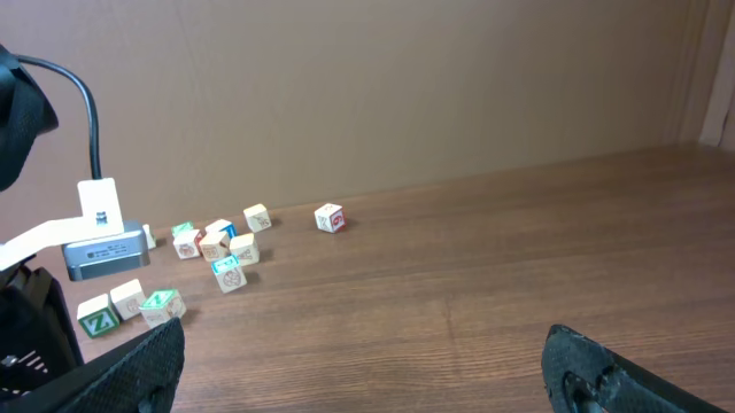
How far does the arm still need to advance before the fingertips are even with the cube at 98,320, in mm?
Something like 243 mm.
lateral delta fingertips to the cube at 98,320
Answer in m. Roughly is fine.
For the cube at 98,320: 0.29 m left.
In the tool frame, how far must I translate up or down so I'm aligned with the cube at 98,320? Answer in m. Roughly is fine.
Go 0.21 m down.
